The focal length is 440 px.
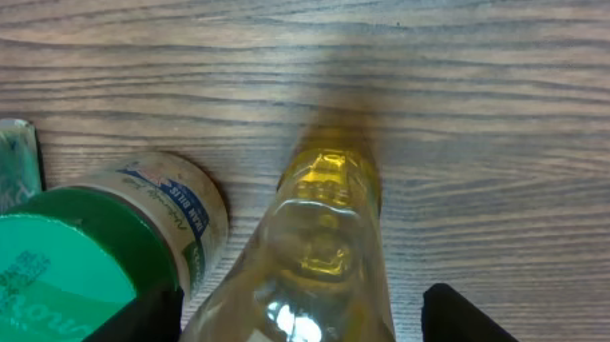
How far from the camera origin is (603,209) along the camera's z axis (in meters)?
0.184

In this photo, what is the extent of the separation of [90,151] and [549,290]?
0.730 ft

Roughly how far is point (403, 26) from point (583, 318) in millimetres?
156

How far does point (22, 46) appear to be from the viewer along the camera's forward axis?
19.9 centimetres

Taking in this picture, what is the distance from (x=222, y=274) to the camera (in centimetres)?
21.7

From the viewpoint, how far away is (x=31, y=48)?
0.651 feet

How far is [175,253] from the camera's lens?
148mm

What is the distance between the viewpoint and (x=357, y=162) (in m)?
0.186

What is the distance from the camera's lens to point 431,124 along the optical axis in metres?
0.184

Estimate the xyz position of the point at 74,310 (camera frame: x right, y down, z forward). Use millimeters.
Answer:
(-67, 40, 129)

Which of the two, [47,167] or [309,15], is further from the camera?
[47,167]

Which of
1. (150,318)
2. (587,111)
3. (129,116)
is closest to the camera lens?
(150,318)

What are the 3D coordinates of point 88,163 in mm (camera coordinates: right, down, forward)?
(-103, -4, 209)

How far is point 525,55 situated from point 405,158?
2.53 inches

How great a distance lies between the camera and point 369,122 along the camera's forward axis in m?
0.188

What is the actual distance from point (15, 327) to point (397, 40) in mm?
167

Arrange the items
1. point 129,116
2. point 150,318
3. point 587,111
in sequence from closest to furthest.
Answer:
point 150,318 < point 587,111 < point 129,116

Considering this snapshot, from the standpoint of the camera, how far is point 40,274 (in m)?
0.127

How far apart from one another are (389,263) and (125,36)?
15.8 centimetres

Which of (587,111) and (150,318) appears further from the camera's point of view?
(587,111)

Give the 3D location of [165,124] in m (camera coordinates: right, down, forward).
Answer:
(-0.064, -0.021, 0.200)

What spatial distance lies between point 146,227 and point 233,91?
0.250 feet
